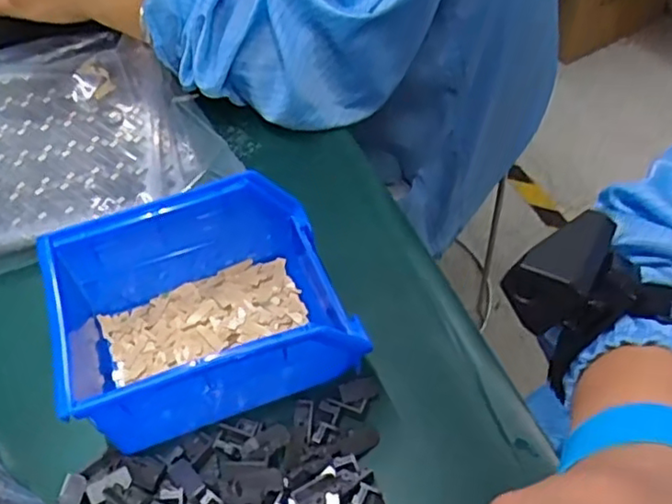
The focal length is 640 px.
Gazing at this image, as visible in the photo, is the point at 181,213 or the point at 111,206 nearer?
the point at 181,213

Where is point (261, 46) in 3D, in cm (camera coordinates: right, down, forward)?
(-5.0, -13.9, 43.3)

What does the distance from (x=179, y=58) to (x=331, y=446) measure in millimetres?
304

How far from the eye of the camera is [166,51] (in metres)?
0.463

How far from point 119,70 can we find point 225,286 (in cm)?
22.0

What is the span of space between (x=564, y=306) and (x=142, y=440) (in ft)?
0.689

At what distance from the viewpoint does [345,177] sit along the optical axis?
451 millimetres

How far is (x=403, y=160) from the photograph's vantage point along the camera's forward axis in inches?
27.13

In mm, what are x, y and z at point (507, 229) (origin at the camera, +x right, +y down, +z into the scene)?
(385, -51, 1472)

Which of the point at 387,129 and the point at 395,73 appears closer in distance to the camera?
the point at 395,73

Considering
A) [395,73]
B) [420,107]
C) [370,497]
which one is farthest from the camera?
[420,107]

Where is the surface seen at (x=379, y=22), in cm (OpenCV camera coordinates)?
(2.7, -14.3, 40.3)

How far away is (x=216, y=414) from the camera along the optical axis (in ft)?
1.076

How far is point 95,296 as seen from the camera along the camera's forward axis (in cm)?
35.5

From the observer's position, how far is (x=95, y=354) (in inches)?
13.77

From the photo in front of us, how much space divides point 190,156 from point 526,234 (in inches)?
45.71

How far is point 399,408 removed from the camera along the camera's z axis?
334mm

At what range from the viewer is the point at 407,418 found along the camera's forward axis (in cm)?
33.1

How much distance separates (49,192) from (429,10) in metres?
0.280

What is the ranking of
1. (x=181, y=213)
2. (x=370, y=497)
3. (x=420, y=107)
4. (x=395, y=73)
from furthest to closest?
(x=420, y=107)
(x=395, y=73)
(x=181, y=213)
(x=370, y=497)

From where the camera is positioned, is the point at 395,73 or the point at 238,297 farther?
the point at 395,73

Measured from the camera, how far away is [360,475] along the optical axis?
0.300 metres

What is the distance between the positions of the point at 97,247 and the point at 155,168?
4.44 inches
